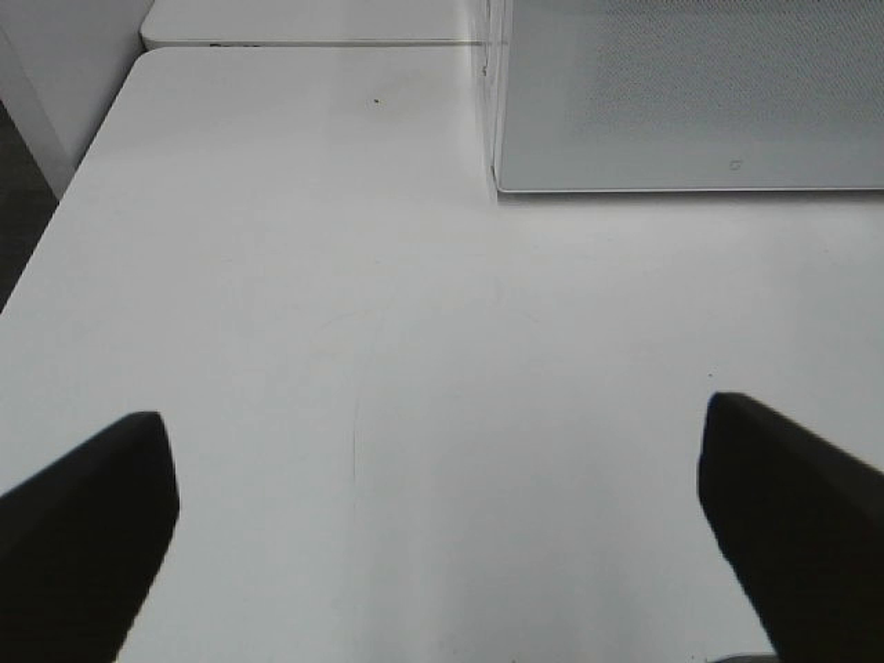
In the wrist camera image, what side-to-side and up-down translation aligns the tool tip with the microwave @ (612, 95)? -> right by 0.123 meters; up by 0.038 meters
Give me the range from the camera to the microwave. -> about 0.465 meters
